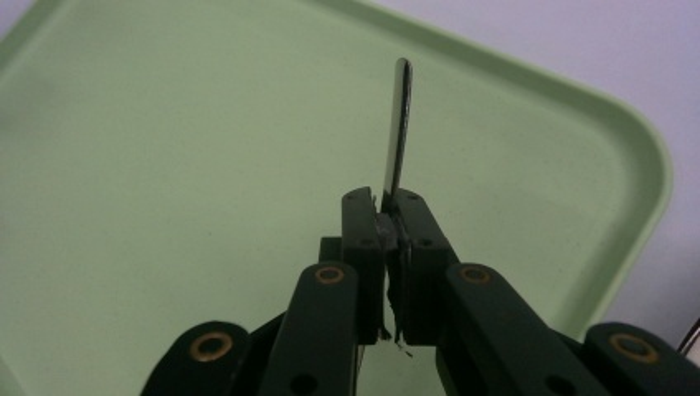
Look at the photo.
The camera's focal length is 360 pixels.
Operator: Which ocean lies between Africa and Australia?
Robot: The Indian Ocean
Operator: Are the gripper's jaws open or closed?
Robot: Closed on a thin metal object
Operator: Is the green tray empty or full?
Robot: The tray looks empty, with nothing seen resting on it.
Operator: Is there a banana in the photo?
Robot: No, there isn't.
Operator: what is distance between the tray at <167, 124> and the surface at <213, 58>
Roughly is fine.
Robot: Around 5 cm.
Operator: What's the additional depth of the surface at <466, 122> compared with the surface at <459, 357>? Roughly is fine.
Robot: Approximately 10 cm.
